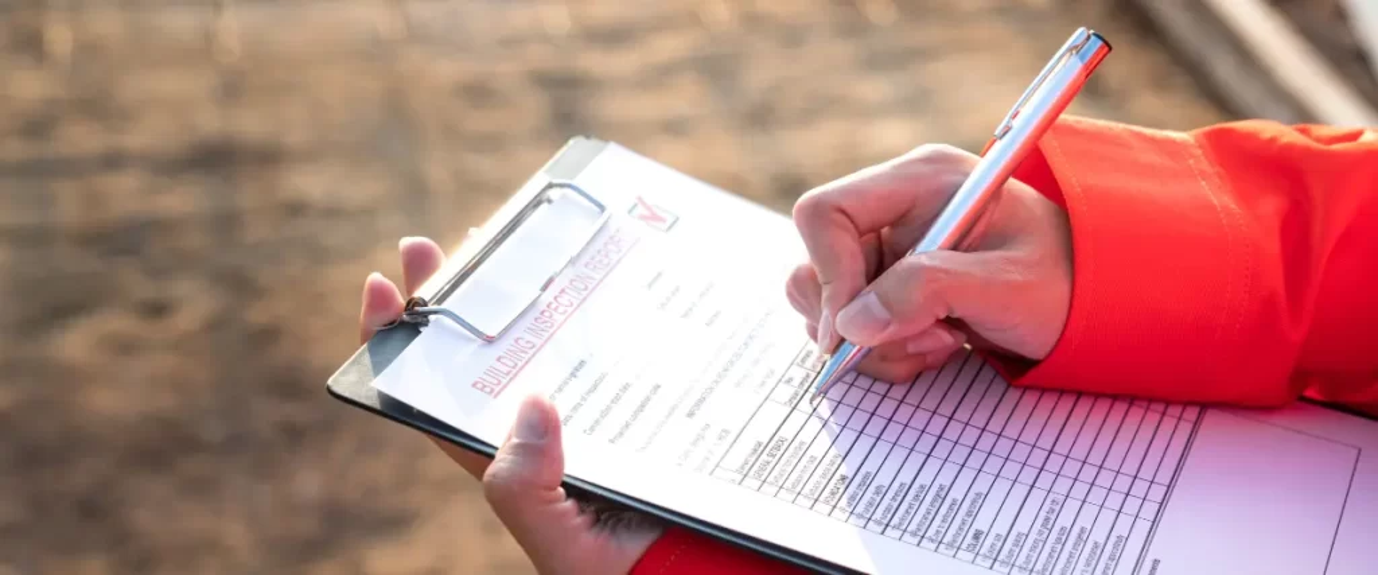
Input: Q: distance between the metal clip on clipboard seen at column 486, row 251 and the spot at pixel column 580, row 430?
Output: Somewhere around 3.3 inches.
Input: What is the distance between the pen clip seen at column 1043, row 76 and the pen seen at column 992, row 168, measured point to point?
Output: About 1.3 inches apart.
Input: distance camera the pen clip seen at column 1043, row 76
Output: Its depth is about 21.4 inches.
